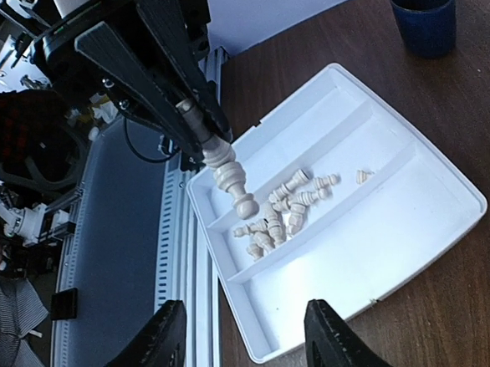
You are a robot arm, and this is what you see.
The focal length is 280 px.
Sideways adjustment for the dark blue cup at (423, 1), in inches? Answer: From here, 10.0 inches right.
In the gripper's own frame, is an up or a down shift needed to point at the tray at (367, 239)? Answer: It's down in the gripper's frame.
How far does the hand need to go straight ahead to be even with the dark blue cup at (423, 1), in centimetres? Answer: Something like 30.0 centimetres.
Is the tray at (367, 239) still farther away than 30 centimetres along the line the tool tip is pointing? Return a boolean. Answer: False
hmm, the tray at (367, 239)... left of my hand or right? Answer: My answer: right.
